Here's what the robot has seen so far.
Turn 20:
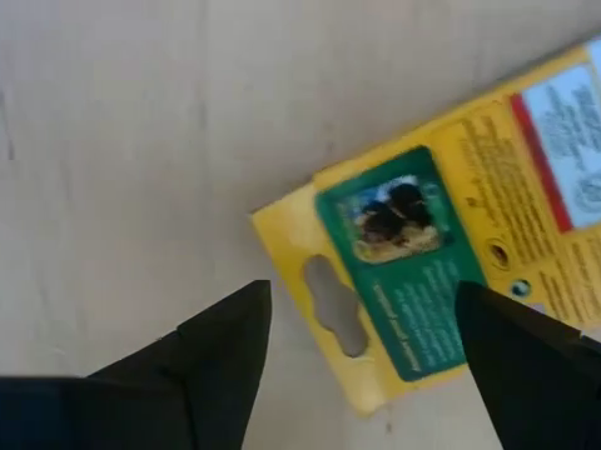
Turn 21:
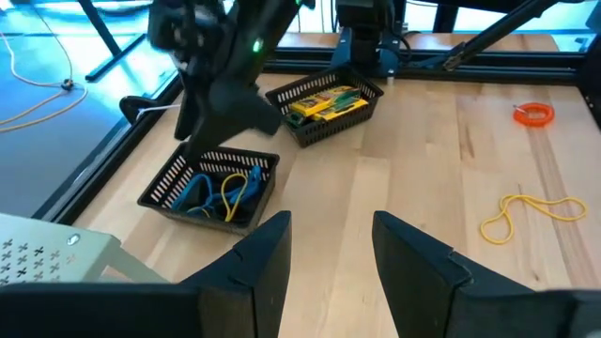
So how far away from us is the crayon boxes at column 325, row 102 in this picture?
The camera sees the crayon boxes at column 325, row 102 at a depth of 47.2 centimeters.
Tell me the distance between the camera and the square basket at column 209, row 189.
The depth of the square basket at column 209, row 189 is 43.2 centimeters.
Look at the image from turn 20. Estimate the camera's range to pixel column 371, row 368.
The estimated depth of pixel column 371, row 368 from the camera is 12.7 centimeters.
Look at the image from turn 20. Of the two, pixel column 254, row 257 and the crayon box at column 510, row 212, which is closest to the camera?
Weighing pixel column 254, row 257 against the crayon box at column 510, row 212 for camera distance, the nearer is the crayon box at column 510, row 212.
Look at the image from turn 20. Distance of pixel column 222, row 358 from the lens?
The camera is separated from pixel column 222, row 358 by 7.1 centimeters.
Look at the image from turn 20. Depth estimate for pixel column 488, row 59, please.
Relative to the camera, pixel column 488, row 59 sits at a depth of 10.4 centimeters.
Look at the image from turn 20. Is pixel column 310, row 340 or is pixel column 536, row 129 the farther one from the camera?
In terms of distance to the camera, between pixel column 310, row 340 and pixel column 536, row 129 the larger belongs to pixel column 310, row 340.
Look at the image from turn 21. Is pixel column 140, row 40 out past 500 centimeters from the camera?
nope
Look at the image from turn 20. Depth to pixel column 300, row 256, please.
The depth of pixel column 300, row 256 is 12.2 centimeters.
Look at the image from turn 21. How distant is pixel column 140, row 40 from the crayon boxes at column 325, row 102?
The distance from the crayon boxes at column 325, row 102 to pixel column 140, row 40 is 315.9 centimeters.
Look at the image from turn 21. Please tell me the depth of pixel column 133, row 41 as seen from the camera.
The camera is separated from pixel column 133, row 41 by 288.5 centimeters.
